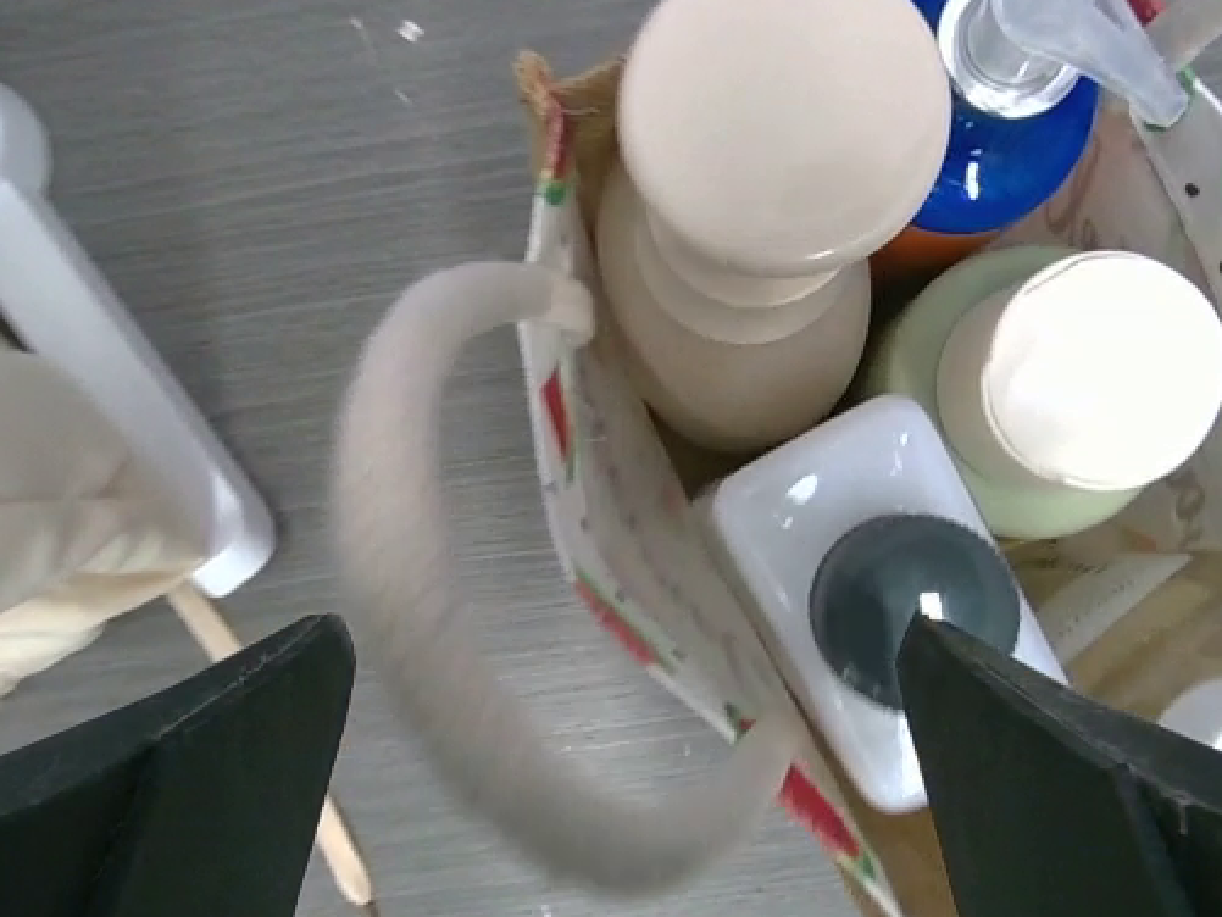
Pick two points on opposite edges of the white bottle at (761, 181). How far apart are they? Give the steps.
Actual span ≈ 4.2 cm
Opposite edges: (617, 122), (889, 235)
Span in the image = √((889 - 617)² + (235 - 122)²) = 295 px
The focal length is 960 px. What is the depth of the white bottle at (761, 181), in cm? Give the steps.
Distance from the camera = focal length × actual span / span in the image = 960 × 4.2 / 295 = 13.7 cm
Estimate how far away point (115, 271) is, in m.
0.345
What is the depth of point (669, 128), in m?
0.134
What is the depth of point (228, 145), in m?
0.342
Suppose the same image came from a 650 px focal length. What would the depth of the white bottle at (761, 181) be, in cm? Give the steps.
Distance from the camera = focal length × actual span / span in the image = 650 × 4.2 / 295 = 9.3 cm
